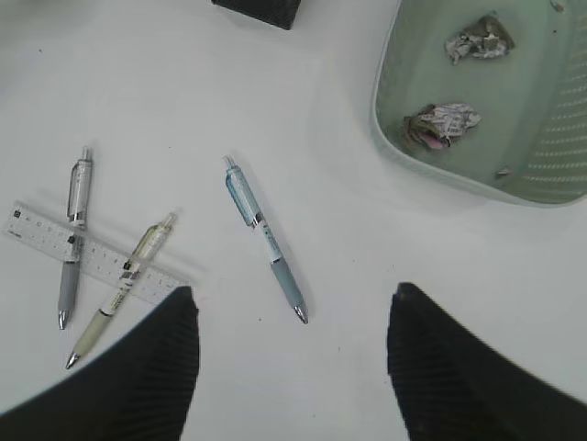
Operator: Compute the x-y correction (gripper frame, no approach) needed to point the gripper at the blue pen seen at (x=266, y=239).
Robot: 0.016 metres to the left, 0.103 metres down
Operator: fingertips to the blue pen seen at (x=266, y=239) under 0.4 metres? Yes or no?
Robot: Yes
